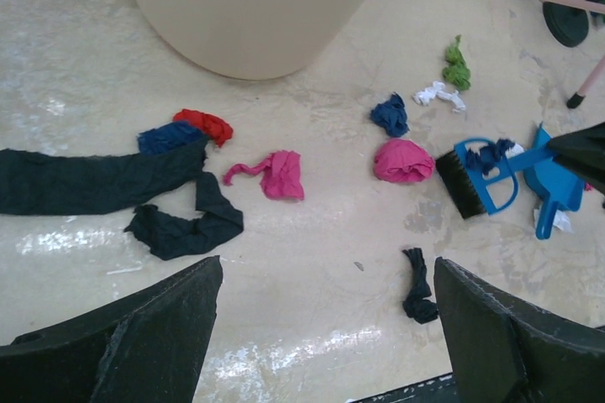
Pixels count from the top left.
**Would the blue dustpan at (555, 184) survive a crop that discards the left half of the image?**
Yes.

**If this image were projected onto a thin translucent screen, which side of the pink wad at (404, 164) would the blue dustpan seem to be on, left or right, to someone standing behind the screen?**
Left.

**If the right half of the photo were blacked out, could you still see the pink wad?**
No.

